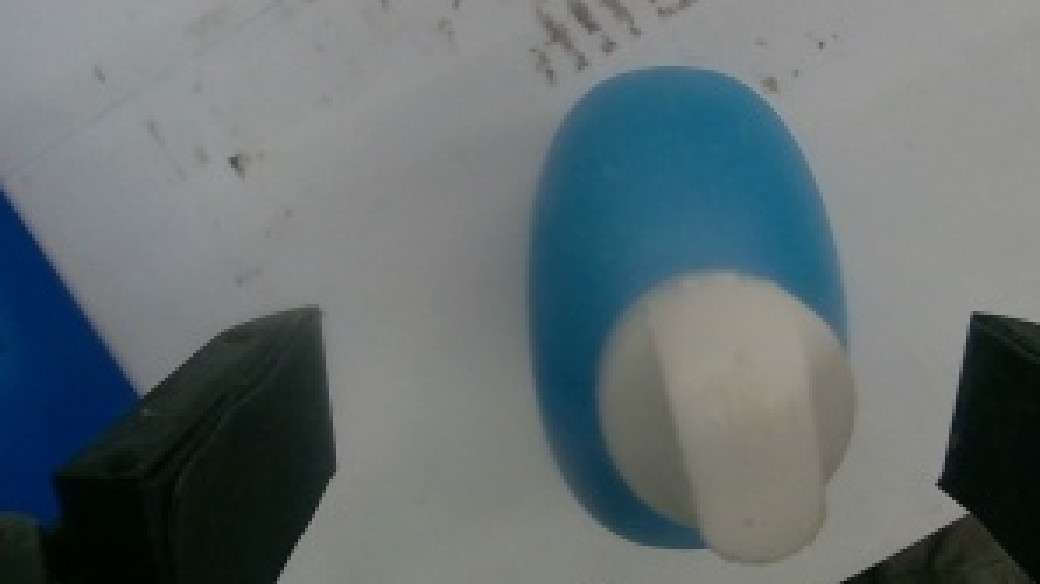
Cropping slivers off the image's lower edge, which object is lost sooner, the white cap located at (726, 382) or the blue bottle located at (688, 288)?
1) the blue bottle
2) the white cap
2
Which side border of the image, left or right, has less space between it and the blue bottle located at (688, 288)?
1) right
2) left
1
